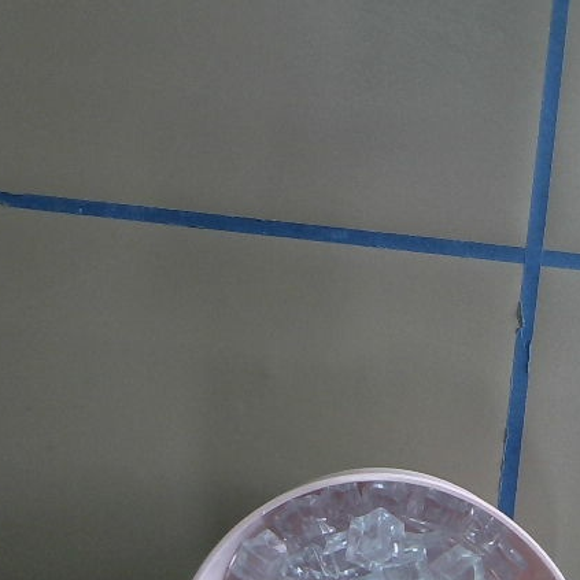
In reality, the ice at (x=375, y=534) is 3 cm wide.
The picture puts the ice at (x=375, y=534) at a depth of 32 cm.
